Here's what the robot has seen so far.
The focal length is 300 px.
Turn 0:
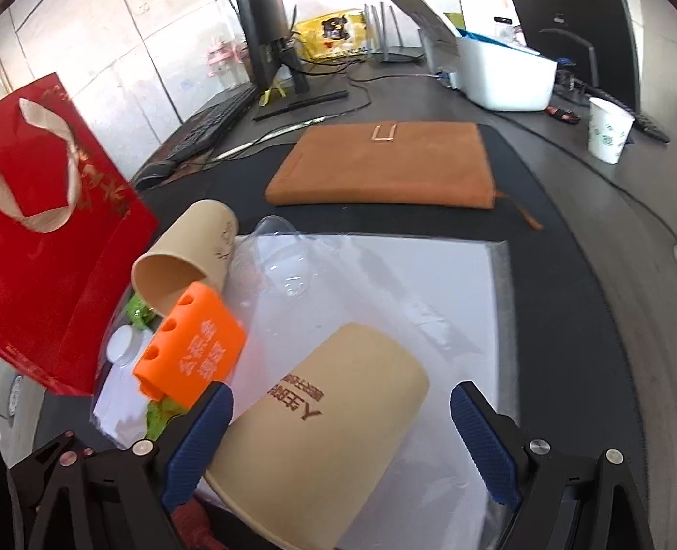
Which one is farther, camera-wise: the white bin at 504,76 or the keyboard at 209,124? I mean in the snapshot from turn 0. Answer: The keyboard.
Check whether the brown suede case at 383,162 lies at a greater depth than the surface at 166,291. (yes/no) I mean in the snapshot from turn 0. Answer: Yes.
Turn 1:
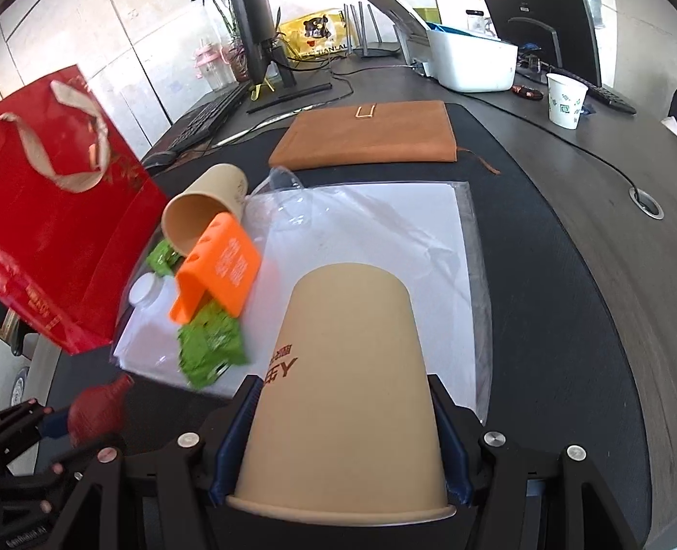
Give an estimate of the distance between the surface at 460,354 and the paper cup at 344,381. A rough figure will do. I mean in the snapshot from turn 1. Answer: 11 cm.
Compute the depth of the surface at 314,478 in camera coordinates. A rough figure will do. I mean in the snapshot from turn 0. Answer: 8 cm.
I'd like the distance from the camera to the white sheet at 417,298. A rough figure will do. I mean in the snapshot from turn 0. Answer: 19 cm.
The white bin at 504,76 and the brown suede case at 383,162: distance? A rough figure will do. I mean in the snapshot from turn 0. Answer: 31 cm.
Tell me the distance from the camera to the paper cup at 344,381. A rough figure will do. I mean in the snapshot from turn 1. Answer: 7 cm.
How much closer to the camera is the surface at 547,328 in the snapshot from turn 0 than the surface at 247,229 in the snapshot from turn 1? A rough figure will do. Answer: 12 cm.
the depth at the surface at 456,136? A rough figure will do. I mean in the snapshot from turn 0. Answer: 28 cm.
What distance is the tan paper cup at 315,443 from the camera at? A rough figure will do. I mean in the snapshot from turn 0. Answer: 9 cm.
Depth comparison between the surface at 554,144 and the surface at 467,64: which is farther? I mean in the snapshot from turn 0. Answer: The surface at 467,64.
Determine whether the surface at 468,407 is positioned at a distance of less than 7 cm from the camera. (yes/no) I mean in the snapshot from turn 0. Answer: No.
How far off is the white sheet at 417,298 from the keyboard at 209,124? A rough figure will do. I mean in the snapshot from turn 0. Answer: 61 cm.
